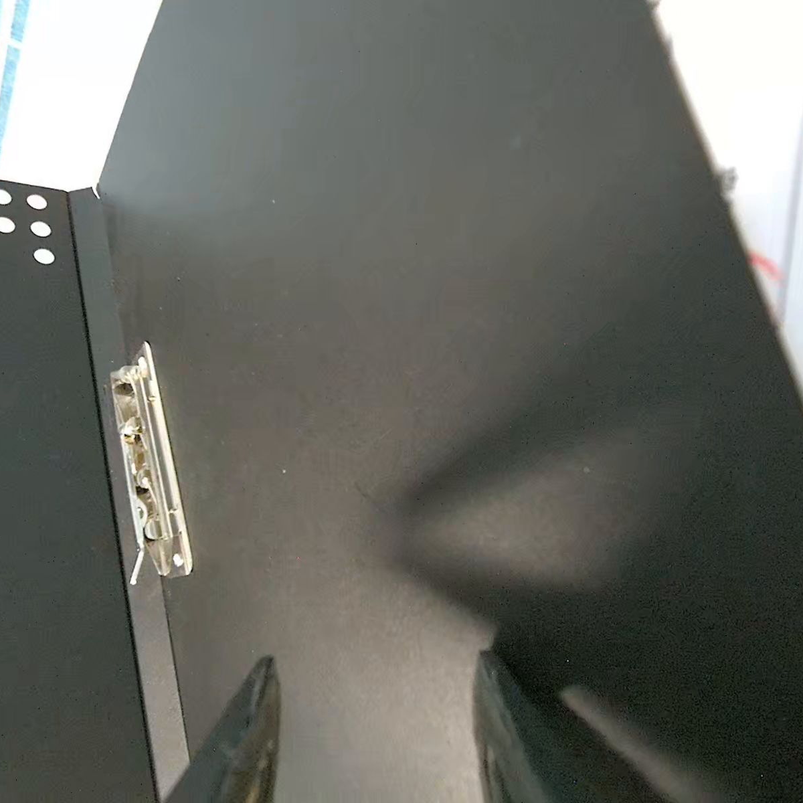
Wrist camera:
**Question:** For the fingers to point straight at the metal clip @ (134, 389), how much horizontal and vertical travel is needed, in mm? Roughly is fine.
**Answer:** 110 millimeters to the left; 3 millimeters up

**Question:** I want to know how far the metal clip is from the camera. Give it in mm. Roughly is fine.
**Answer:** 214 millimeters

